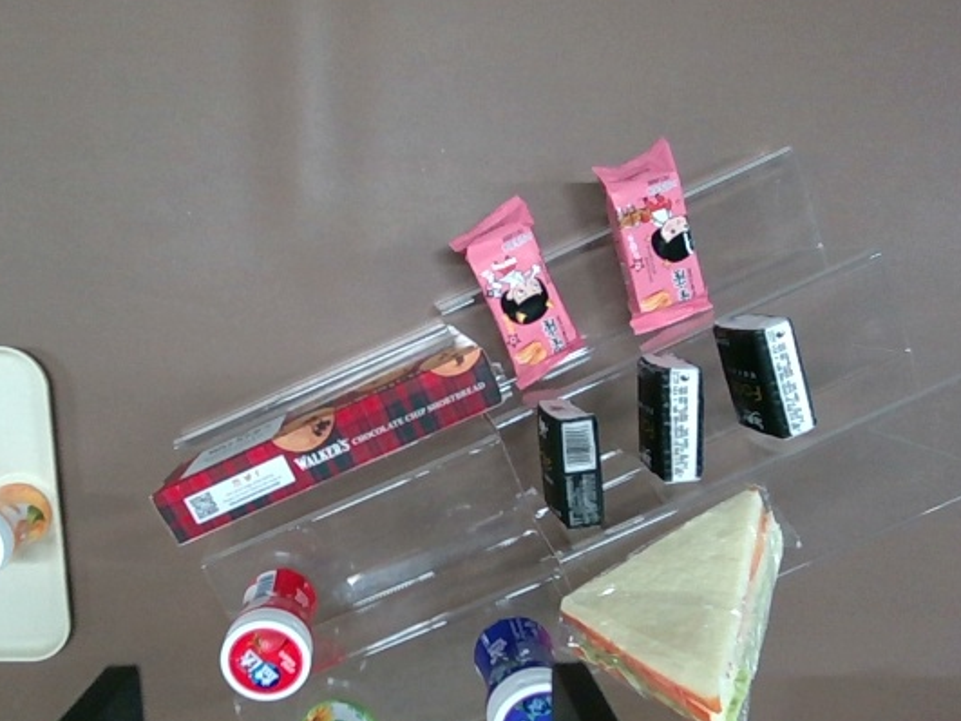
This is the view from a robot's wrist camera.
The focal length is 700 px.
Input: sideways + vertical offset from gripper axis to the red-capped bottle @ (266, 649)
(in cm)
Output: Move 7.0 cm left and 11.3 cm down.
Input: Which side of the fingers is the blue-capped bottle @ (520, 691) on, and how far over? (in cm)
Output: From here, 7.4 cm right.
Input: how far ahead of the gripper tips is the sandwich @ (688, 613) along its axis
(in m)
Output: Estimated 0.216 m.
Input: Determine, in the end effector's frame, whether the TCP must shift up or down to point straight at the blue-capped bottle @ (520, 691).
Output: Move down.
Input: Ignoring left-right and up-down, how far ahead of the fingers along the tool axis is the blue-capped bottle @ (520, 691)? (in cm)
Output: About 19.8 cm along the axis.
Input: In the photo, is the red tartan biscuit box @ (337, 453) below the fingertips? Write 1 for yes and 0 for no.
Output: 0.
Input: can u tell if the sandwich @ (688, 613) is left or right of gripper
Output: I'm going with right.
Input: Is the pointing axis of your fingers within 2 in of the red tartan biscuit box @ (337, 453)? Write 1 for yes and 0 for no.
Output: 1
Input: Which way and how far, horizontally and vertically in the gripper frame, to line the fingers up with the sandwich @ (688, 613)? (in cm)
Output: You'd move 16.7 cm right and 7.4 cm down.
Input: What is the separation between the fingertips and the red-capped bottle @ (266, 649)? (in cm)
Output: About 28.7 cm.
